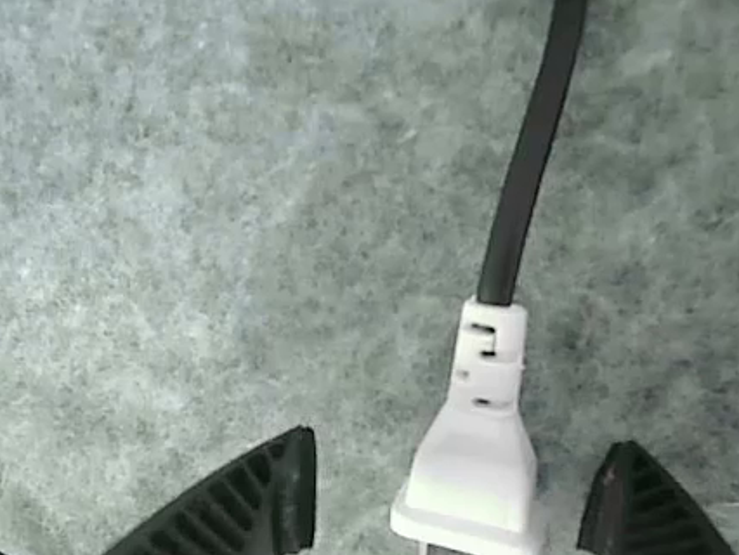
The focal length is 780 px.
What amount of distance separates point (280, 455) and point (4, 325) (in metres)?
0.08

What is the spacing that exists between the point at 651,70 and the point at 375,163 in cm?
4.7

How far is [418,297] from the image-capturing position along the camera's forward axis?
13.6cm

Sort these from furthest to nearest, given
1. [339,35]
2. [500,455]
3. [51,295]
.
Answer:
[51,295] → [339,35] → [500,455]

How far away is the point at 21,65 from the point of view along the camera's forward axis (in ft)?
0.54

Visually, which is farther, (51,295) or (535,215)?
(51,295)

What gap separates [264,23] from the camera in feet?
0.48

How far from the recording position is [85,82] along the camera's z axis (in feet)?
0.52

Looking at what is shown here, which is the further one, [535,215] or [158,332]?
[158,332]

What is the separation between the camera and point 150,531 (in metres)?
0.10

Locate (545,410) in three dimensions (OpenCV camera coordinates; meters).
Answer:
(0.030, 0.022, 0.130)

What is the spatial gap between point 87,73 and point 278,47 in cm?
4.2

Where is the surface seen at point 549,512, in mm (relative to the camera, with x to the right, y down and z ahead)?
(30, 39, 129)

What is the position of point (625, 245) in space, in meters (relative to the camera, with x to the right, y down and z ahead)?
(0.041, -0.005, 0.125)

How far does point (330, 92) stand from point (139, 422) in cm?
7.5

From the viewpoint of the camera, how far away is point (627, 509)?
0.11 metres

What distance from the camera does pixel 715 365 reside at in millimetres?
121

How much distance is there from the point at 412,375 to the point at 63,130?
0.09m

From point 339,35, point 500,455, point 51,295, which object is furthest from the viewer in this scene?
point 51,295

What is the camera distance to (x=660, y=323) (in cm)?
12.4

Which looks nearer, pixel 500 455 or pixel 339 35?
pixel 500 455

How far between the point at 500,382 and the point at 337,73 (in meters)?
0.06

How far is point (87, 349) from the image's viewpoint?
0.524 feet
